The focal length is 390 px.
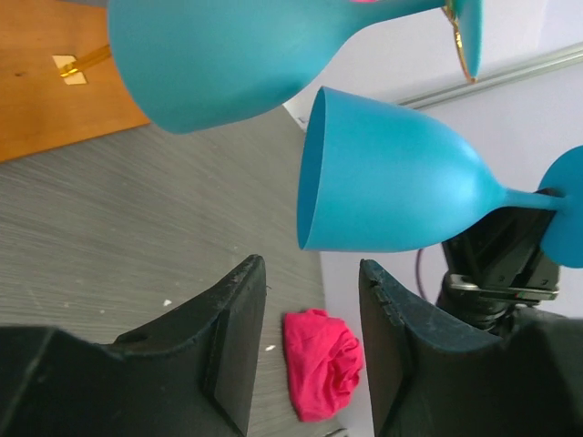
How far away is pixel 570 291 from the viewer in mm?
713

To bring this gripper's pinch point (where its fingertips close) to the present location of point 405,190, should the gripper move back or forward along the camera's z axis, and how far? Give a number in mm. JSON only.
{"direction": "forward", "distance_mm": 28}

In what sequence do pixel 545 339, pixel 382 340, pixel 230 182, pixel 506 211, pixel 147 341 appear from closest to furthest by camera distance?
1. pixel 545 339
2. pixel 147 341
3. pixel 382 340
4. pixel 506 211
5. pixel 230 182

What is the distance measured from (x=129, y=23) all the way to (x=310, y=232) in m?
0.13

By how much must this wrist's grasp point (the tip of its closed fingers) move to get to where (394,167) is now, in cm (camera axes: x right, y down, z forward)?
(3.9, -4.2, 2.6)

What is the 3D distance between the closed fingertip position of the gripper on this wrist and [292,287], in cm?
60.1

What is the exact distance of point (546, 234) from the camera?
243 mm

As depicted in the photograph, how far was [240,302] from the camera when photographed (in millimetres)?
102

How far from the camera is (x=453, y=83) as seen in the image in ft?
2.98

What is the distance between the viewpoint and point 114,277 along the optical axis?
0.37m

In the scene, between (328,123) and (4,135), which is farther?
(4,135)

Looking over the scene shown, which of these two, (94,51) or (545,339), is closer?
(545,339)

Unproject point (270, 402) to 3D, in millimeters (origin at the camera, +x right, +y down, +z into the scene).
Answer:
(-30, 267, 568)

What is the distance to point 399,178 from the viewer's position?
176 mm

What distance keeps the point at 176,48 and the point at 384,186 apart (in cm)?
11.5

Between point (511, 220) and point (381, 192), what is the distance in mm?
151

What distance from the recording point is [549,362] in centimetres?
3.2

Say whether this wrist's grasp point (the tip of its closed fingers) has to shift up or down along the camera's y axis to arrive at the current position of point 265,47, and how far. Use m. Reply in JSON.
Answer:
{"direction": "up", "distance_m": 0.098}

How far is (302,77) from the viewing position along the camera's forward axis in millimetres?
201

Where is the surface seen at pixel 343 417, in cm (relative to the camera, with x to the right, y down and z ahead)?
(11.2, 42.1, 82.0)

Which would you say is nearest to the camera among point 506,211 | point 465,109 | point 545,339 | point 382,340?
point 545,339

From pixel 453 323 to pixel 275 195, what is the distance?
681 mm

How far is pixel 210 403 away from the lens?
0.245ft

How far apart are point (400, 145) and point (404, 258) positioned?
28.56 inches

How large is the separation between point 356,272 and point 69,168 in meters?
0.66

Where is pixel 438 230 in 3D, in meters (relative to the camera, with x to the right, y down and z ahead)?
(0.074, 0.006, 0.192)
